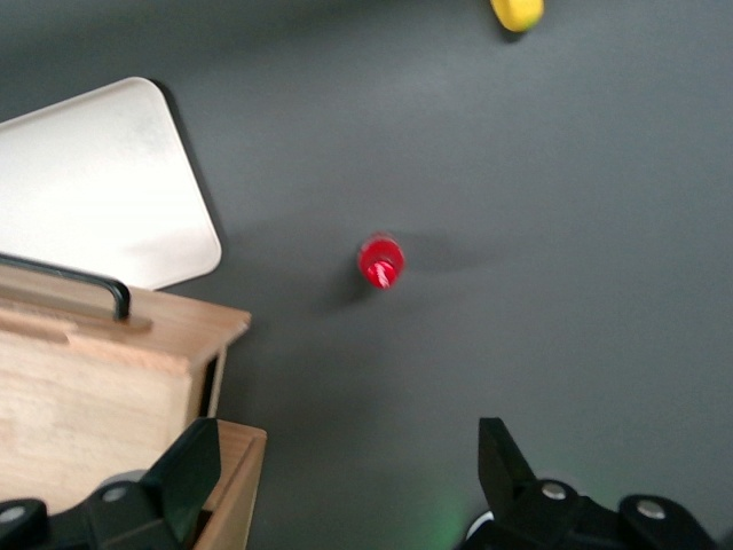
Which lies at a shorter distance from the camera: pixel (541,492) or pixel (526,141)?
pixel (541,492)

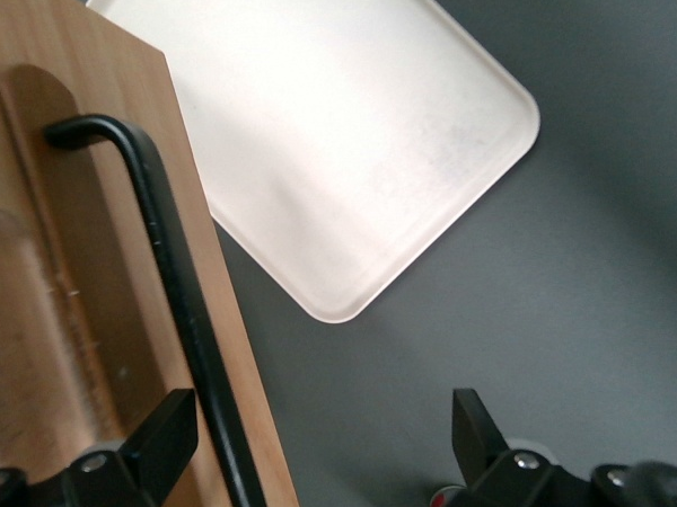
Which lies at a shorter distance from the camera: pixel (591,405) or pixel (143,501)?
pixel (143,501)

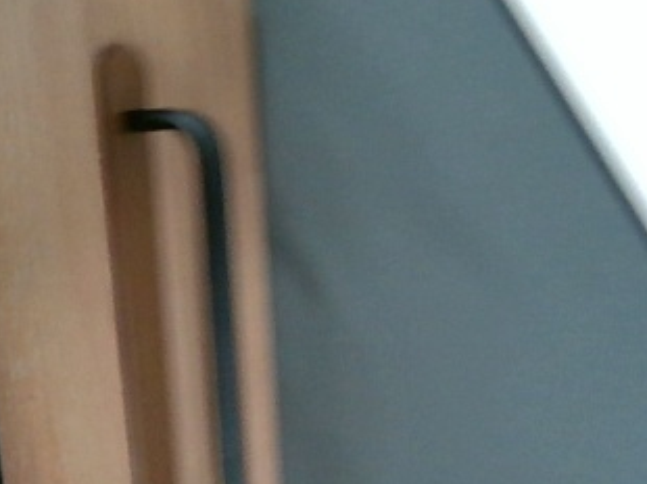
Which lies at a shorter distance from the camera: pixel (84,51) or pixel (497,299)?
pixel (84,51)

